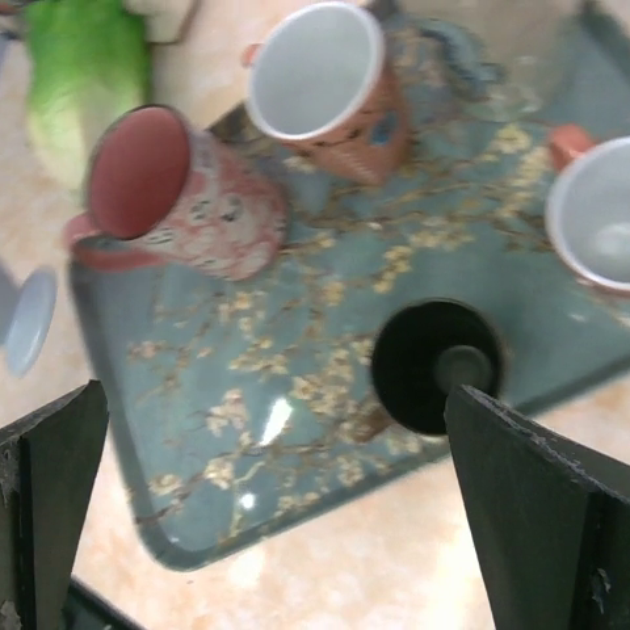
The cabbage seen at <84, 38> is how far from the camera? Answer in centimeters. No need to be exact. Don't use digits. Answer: Forty-five centimetres
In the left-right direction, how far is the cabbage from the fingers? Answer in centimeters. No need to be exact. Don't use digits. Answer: Sixteen centimetres left
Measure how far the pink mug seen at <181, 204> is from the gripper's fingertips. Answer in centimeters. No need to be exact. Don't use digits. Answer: Twenty centimetres
